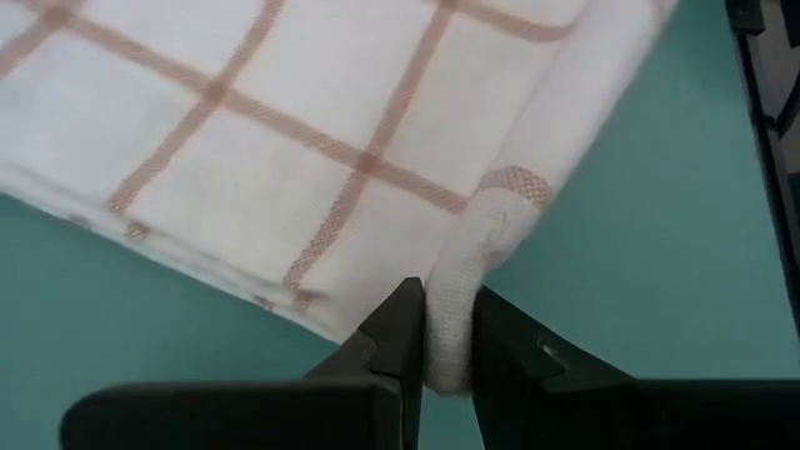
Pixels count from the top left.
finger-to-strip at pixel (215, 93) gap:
11.1 cm
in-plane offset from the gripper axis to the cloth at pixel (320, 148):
4.1 cm left, 3.3 cm up
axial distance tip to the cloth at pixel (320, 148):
5.4 cm
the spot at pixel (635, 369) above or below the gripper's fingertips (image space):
below
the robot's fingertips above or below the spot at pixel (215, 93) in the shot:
below
